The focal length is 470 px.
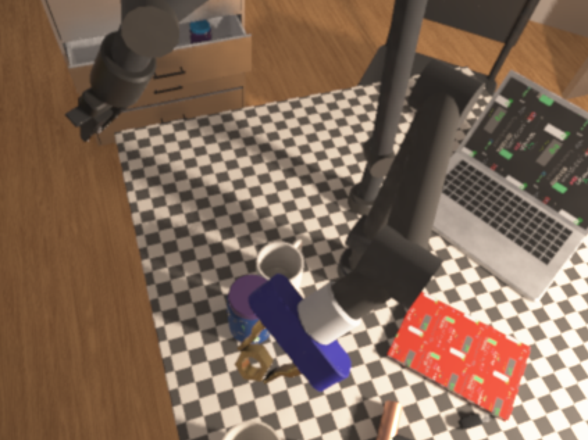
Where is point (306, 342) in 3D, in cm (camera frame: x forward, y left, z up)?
(50.8, -1.4, -13.5)

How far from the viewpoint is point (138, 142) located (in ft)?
3.349

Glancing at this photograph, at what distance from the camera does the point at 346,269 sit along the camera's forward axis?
840 millimetres

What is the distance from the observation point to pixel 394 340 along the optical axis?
80.5 centimetres

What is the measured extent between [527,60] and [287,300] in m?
2.566

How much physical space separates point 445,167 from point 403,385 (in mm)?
405

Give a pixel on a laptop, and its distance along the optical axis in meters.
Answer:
(535, 183), 0.984 meters

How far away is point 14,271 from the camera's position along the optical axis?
1.628m

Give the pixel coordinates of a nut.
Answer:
(250, 371)

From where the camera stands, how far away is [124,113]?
189.8 cm

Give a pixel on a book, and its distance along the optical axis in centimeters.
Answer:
(460,356), 78.8 centimeters

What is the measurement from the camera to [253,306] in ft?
1.702

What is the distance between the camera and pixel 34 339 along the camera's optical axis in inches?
58.83

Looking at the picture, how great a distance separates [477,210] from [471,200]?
0.026m

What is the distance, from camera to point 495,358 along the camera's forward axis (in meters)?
0.791

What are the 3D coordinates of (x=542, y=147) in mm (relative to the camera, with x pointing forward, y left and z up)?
(959, -494, 142)
